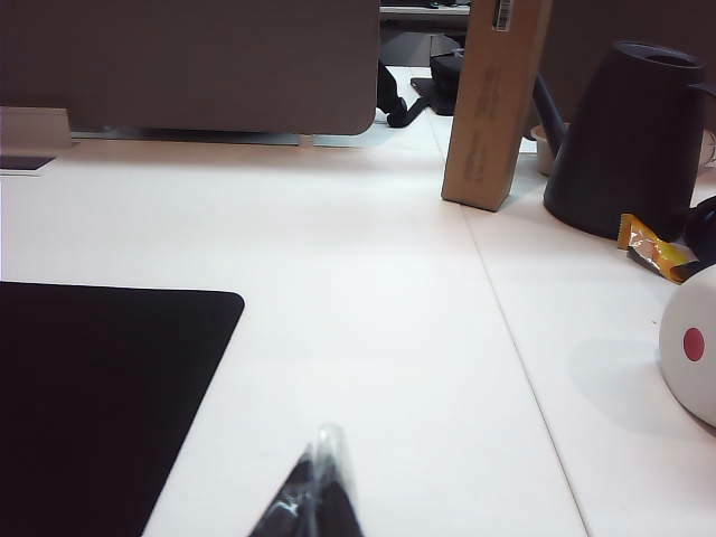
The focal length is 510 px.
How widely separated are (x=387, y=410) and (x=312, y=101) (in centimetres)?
52.1

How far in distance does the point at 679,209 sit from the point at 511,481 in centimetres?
37.3

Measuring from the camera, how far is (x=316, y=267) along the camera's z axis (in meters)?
0.453

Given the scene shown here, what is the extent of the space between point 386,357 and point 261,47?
1.645 ft

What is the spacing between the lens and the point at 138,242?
48.1 cm

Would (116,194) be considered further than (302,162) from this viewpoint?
No

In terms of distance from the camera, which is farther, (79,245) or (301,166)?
(301,166)

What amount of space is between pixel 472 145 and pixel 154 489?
44.2 centimetres

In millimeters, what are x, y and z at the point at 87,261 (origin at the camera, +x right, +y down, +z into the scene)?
(-242, -5, 448)

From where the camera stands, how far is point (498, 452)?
0.284 metres

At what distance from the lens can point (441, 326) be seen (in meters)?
0.385

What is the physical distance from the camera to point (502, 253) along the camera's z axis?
490mm

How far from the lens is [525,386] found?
1.084ft

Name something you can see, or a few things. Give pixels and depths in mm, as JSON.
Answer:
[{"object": "small yellow wrapper", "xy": [655, 246], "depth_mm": 480}, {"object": "black kettle", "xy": [628, 134], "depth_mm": 486}]

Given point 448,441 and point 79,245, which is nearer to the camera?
point 448,441

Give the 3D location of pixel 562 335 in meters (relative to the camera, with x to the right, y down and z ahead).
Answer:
(0.147, 0.051, 0.380)

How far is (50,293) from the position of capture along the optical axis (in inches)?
15.68

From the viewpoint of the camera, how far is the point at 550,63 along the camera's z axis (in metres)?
0.696
